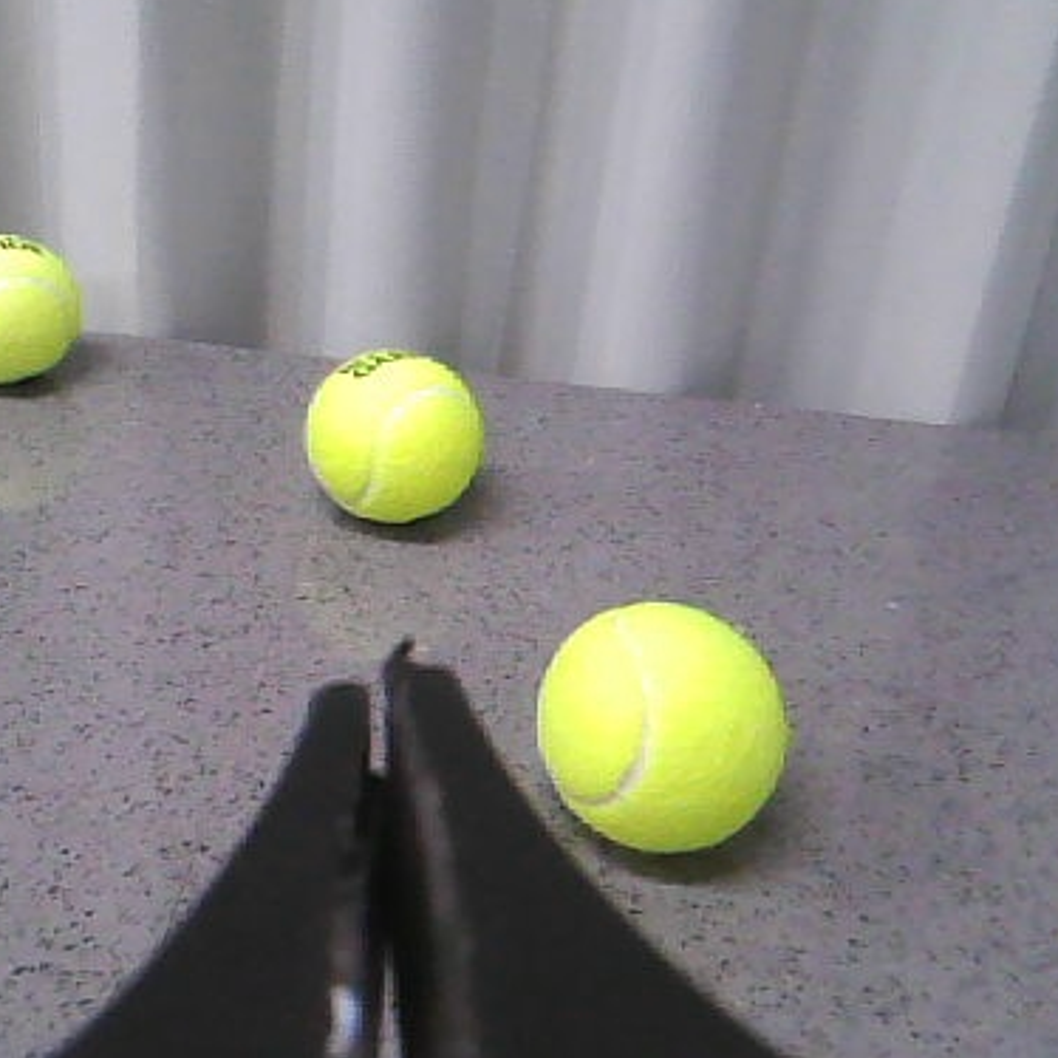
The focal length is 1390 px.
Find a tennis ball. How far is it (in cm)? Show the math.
Pixel: (663, 711)
Opposite edges: (538, 727), (787, 727)
Span in pixels = 787 - 538 = 249 px
True span ~ 6.5 cm
Depth = focal length * true span / span in pixels = 1390 * 6.5 / 249 = 36.3 cm
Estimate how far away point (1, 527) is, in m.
0.513
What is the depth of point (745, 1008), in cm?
33.7
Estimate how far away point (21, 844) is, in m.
0.371
